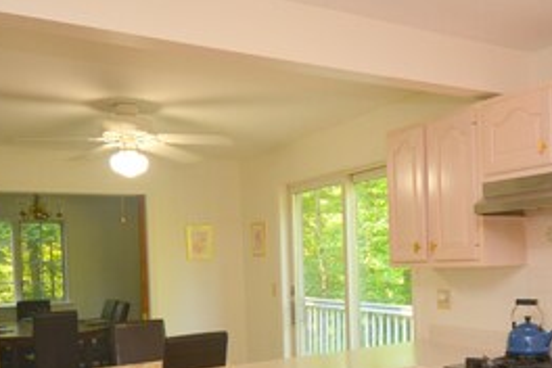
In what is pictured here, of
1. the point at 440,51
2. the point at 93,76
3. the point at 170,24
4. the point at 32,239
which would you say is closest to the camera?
the point at 170,24

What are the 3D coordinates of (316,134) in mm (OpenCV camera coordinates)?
(332, -355, 4973)

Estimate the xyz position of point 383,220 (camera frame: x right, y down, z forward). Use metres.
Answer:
(0.76, 0.26, 4.44)

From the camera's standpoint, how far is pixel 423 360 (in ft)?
9.63

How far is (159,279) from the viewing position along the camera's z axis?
19.0 ft

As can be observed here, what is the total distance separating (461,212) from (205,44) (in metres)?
1.39

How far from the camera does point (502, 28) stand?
2.84m

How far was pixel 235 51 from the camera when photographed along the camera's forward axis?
8.18 ft

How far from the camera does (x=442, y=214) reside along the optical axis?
10.2 feet

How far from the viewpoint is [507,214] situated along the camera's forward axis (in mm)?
2903

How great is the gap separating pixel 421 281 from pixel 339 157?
126 cm

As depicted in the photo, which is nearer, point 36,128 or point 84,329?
point 36,128

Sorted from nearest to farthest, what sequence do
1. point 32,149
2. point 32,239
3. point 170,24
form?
point 170,24 → point 32,149 → point 32,239

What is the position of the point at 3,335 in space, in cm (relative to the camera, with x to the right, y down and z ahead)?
(-244, 141, 615)

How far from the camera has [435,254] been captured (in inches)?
123

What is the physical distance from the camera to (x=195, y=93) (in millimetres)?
3801

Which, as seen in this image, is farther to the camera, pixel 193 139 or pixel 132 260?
pixel 132 260

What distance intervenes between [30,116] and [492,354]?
3104 mm

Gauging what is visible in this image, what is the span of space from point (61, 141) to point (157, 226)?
1.36 m

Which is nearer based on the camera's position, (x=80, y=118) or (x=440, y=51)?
(x=440, y=51)

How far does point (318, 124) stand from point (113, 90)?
151 centimetres

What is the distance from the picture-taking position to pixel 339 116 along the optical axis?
175 inches

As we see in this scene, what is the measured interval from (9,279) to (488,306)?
288 inches
